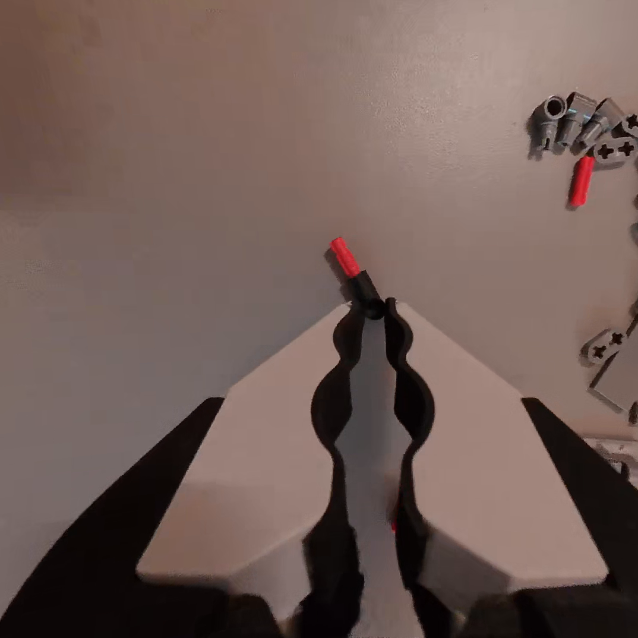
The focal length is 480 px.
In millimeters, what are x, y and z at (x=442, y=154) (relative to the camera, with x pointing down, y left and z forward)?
(-53, -42, 156)

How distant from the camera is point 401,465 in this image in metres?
0.161

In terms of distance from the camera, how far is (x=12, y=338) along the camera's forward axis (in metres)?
0.159

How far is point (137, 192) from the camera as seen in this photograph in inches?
6.20

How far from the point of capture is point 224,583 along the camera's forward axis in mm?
62

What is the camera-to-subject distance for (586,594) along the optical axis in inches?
2.18

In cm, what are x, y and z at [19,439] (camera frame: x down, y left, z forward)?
(3.8, 9.1, 16.0)

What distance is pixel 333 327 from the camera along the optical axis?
0.383ft

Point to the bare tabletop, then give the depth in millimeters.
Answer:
(113,151), 157 millimeters

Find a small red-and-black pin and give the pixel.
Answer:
(354, 274)

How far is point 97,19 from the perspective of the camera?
0.512 feet

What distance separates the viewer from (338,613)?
16.0 cm
